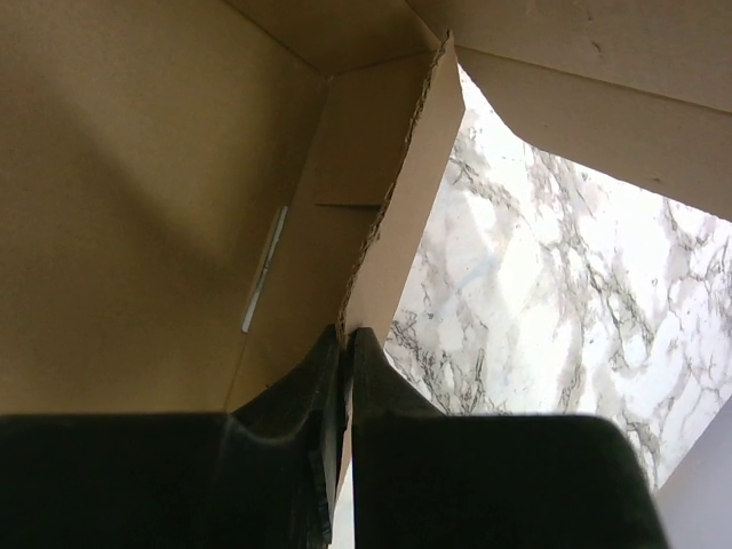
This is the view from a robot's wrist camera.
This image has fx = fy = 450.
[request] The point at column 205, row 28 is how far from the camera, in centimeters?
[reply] 15.6 centimeters.
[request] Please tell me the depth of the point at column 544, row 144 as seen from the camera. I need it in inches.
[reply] 7.2 inches.
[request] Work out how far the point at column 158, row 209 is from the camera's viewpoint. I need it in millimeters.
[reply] 162 millimeters.
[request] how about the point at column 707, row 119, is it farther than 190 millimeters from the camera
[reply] No.
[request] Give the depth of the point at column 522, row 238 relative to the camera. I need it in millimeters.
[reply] 278 millimeters.
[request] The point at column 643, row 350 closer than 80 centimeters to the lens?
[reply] Yes.
